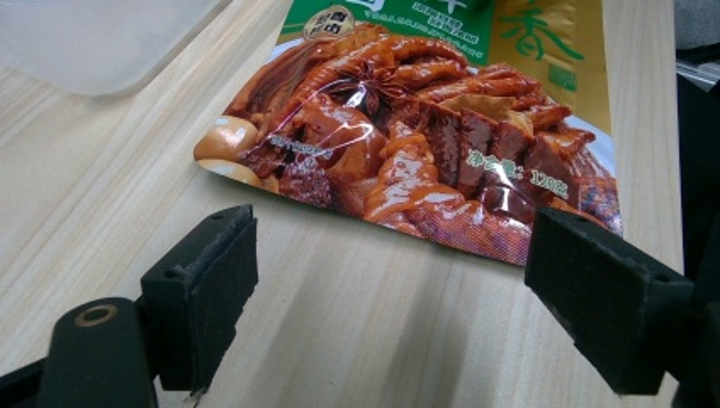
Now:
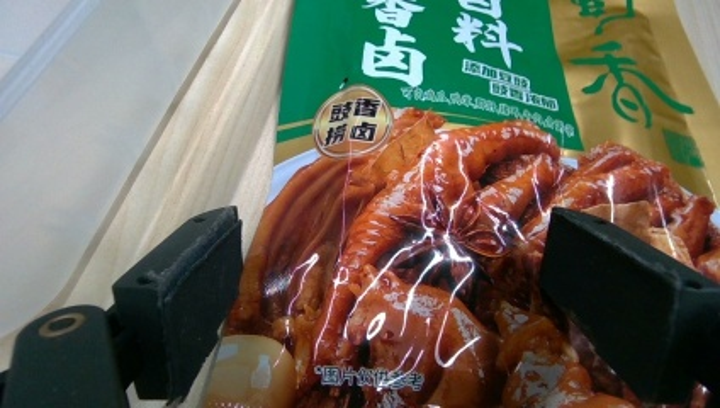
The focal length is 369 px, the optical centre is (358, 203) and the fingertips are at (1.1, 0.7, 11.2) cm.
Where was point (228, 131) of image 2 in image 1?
[253, 26]
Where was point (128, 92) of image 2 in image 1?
out of view
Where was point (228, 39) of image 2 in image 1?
out of view
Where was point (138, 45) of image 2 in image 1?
out of view
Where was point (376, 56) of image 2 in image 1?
out of view
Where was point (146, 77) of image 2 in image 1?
out of view
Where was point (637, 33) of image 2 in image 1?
[561, 5]
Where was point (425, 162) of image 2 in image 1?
[366, 48]
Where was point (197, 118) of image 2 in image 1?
[235, 16]
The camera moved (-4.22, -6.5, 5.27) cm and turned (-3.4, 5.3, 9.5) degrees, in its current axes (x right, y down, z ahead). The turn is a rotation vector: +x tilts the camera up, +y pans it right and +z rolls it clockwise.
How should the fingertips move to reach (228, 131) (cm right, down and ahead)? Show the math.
Match in image 1: (253, 26)
Lens distortion: small
Corrected for the turn = (253, 26) rotated by (3.4, -5.3, -9.5) degrees = (179, 16)
Disparity in y = 16 − 131 = -115 px
Pixels from centre = 16 − 203 = -187 px
Depth = (focal length × move down − pixels from centre × move ahead) ÷ disparity = (369 × (-6.5) − (-187) × 5.27) ÷ (-115) = (-2398.5 − (-985.49)) ÷ (-115) = -1413.01 ÷ (-115) = 12.3 cm
Right of the camera = (x − centre x) × depth ÷ focal length = (228 − 358) × 12.3 ÷ 369 = -4.3 cm
Down from the camera = (y − centre y) × depth ÷ focal length = (131 − 203) × 12.3 ÷ 369 = -2.4 cm
From the fingertips = (right, down, depth) − fingertips = (-4.3, -2.4, 12.3) − (1.1, 0.7, 11.2) = (-5.4, -3.1, 1.1) cm
Would closing now pinch that exact spot? no
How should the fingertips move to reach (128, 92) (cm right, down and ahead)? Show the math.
Match in image 1: out of view, so can't triangulate
Estimated depth ≈ 12.2 cm
Right of the camera = (x − centre x) × depth ÷ focal length = (128 − 358) × 12.2 ÷ 369 = -7.6 cm
Down from the camera = (y − centre y) × depth ÷ focal length = (92 − 203) × 12.2 ÷ 369 = -3.7 cm
From the fingertips = (right, down, depth) − fingertips = (-7.6, -3.7, 12.2) − (1.1, 0.7, 11.2) = (-8.7, -4.4, 1.0) cm
Would closing now pinch that exact spot? no
